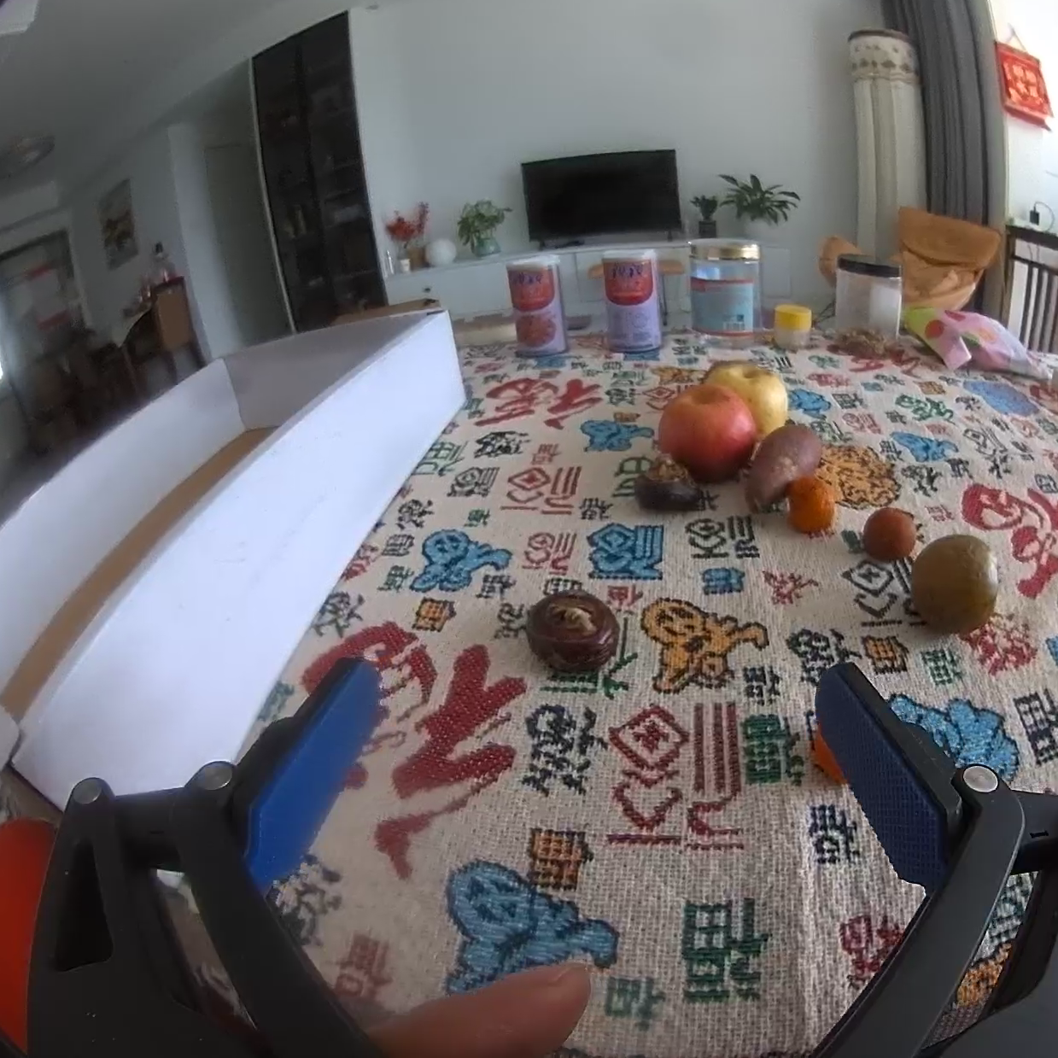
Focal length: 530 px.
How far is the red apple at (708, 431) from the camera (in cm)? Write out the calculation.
Real size ≈ 5.9 cm
Opposite edges: (681, 464), (738, 396)
Size in pixels = √((738 − 681)² + (464 − 396)²) = 89 px
Distance from the camera = focal length × real size ÷ size in pixels = 530 × 5.9 ÷ 89 = 35.1 cm
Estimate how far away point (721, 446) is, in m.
0.33
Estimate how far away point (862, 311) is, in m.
0.54
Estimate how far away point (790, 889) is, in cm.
13.6
